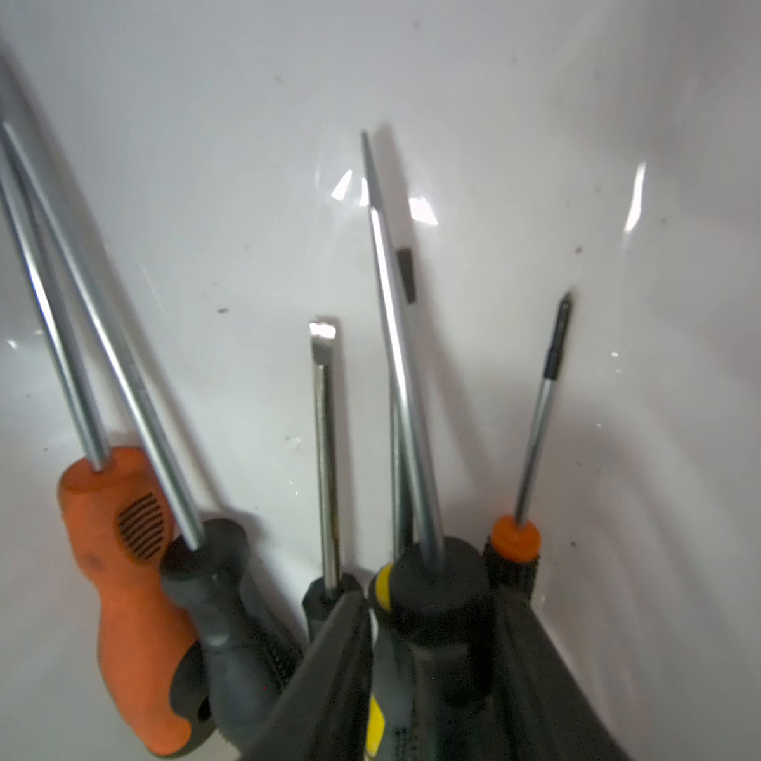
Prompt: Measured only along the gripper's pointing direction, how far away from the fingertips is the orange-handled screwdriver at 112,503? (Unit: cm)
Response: 1.7 cm

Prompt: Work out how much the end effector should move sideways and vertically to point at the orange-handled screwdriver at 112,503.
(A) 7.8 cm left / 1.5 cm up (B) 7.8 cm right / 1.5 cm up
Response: A

